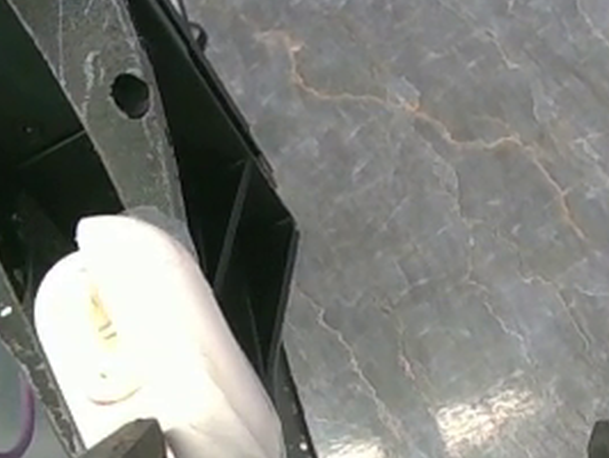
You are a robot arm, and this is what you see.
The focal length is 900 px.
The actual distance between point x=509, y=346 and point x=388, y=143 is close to 15.1 centimetres.
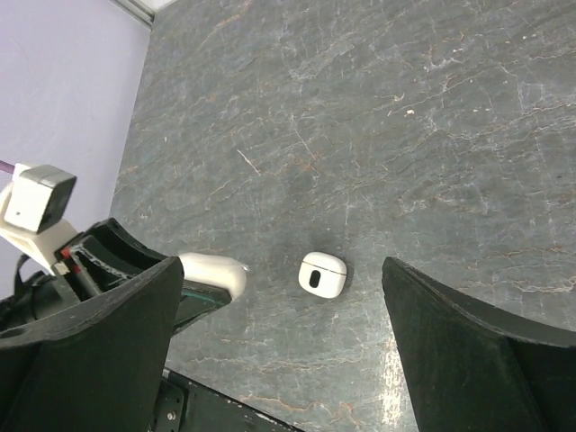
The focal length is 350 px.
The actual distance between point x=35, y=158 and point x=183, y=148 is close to 31.7 centimetres.
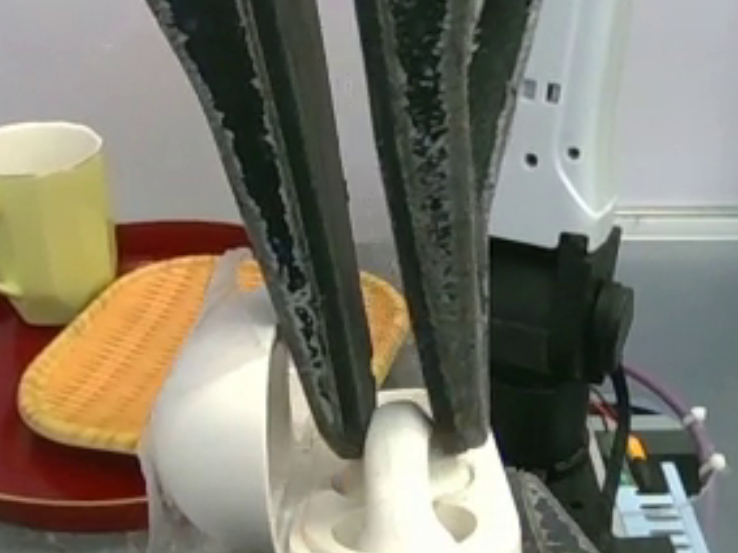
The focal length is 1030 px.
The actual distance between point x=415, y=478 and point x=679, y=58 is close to 71.6 centimetres.
